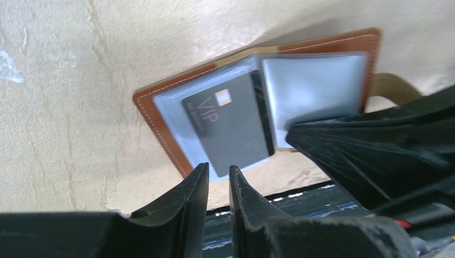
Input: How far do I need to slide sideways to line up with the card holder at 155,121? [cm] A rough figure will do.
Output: Left 4 centimeters.
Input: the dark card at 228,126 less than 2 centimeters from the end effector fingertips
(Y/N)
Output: N.
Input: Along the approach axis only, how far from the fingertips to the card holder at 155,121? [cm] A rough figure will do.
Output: 3 centimeters.
